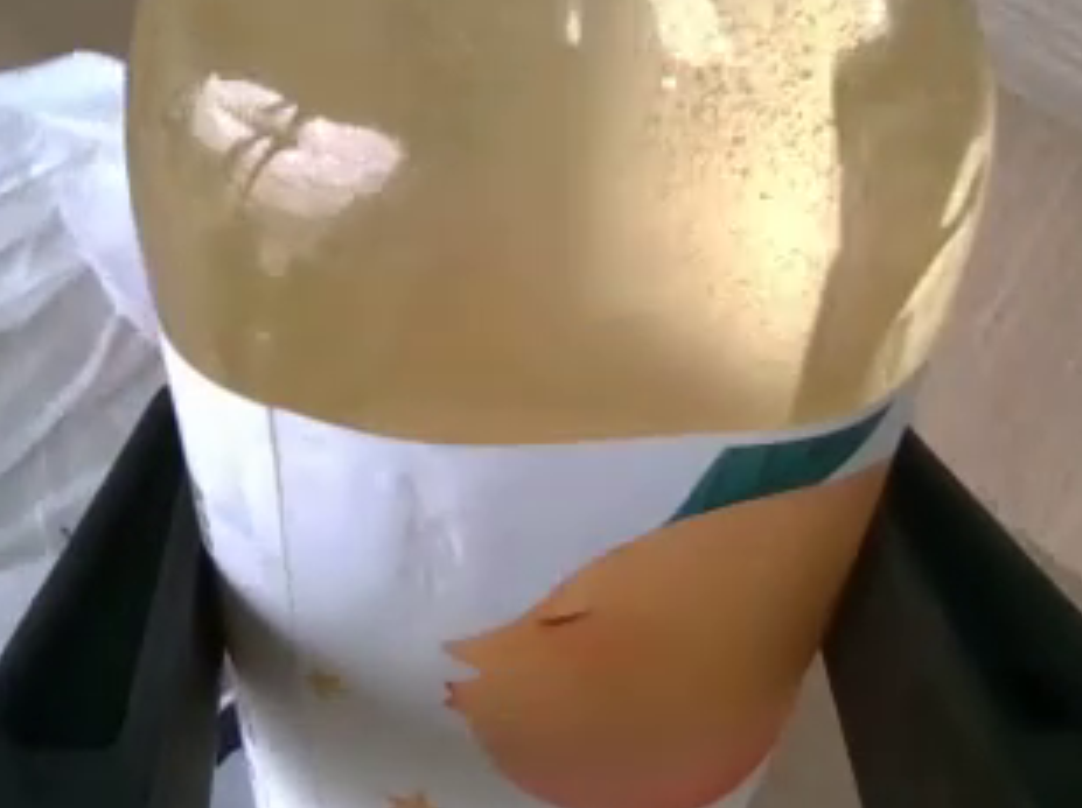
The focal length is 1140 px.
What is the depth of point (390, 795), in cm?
10.5
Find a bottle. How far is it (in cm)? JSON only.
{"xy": [562, 85], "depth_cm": 7.0}
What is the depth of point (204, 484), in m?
0.092
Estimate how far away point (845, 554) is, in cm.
9.5
